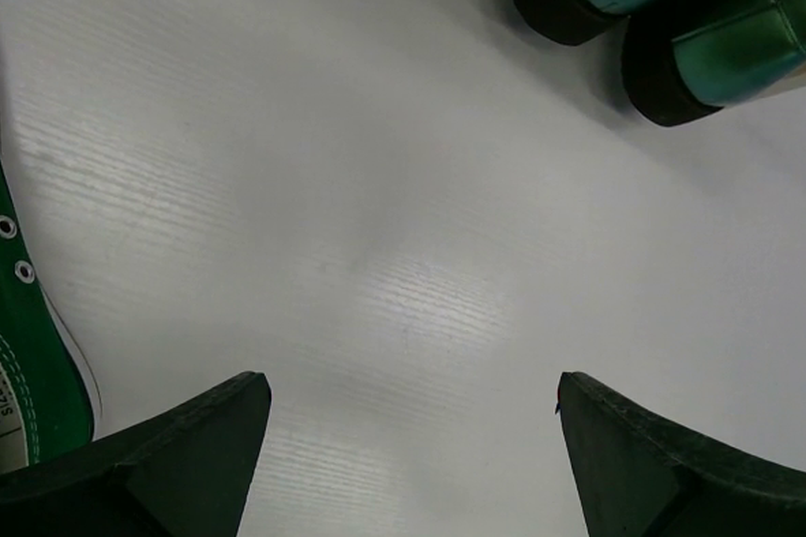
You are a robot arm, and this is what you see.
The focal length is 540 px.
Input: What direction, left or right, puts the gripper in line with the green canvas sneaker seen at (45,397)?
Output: left
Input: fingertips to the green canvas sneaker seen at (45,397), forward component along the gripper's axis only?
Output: 0.019 m
